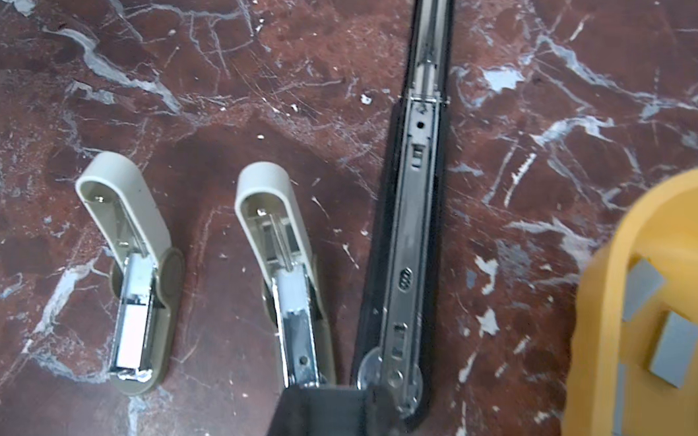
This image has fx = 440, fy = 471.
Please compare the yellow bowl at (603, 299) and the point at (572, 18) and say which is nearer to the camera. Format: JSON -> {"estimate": "yellow bowl at (603, 299)"}
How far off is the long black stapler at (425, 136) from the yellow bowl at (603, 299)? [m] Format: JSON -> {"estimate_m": 0.10}
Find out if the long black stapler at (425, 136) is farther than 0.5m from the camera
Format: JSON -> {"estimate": false}
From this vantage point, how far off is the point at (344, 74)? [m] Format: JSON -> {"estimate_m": 0.26}
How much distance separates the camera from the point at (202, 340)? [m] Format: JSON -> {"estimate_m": 0.23}
